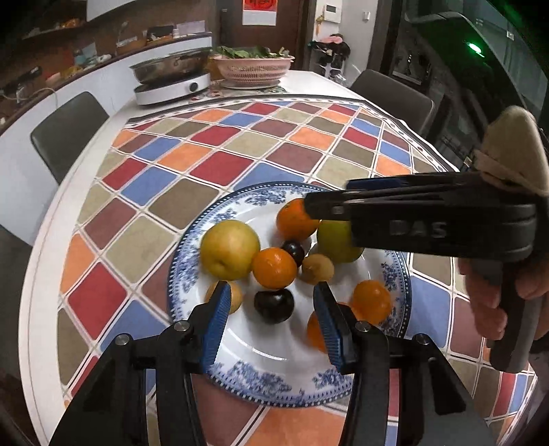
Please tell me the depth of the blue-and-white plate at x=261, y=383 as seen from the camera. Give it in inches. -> 4.7 in
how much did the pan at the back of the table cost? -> can't tell from a photo
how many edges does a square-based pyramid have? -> A square-based pyramid has 8 edges.
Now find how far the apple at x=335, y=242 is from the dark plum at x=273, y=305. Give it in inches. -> 2.8 in
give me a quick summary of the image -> A gripper with black fingers reaches toward a blue-and-white plate of round fruit on a table with a multicoloured checked top, while a hand holds a black device on the right.
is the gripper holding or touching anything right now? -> No, its fingers are open over the near edge of the plate and nothing is gripped between them.
